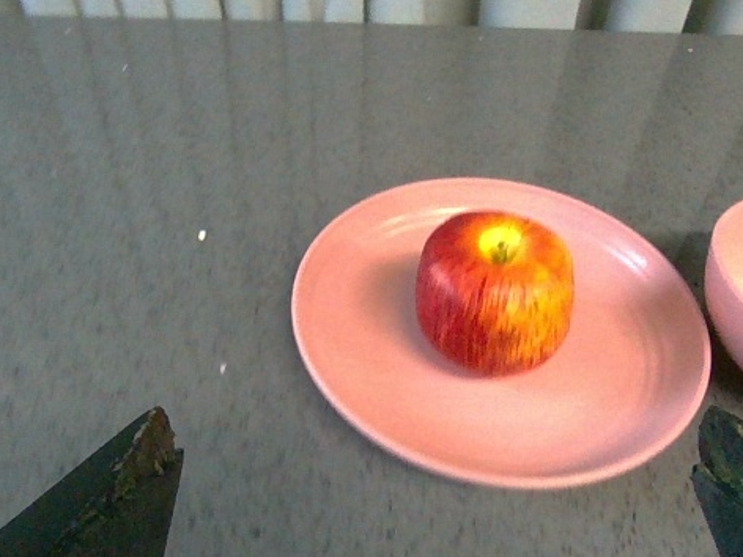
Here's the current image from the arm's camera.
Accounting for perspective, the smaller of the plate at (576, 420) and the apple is the apple.
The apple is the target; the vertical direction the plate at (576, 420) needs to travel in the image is up.
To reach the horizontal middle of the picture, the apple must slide left.
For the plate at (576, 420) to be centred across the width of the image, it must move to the left.
